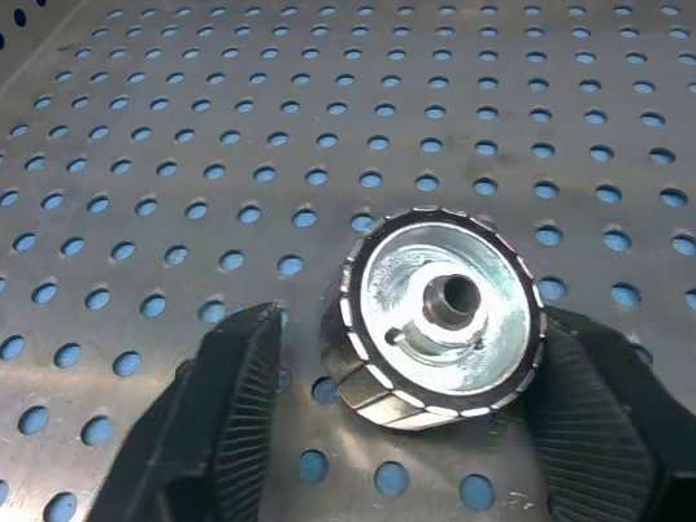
The spot at (548,355) lies at roughly 9.3 cm from the camera.
The Euclidean distance from the spot at (186,322) to the single roller near (439,317) measures 6.3 cm.
The single roller near (439,317) appears at a camera distance of 8.9 cm.
The actual distance between the spot at (275,309) and the spot at (548,139) is close to 9.7 cm.
The spot at (314,362) has a depth from the camera of 11.3 cm.
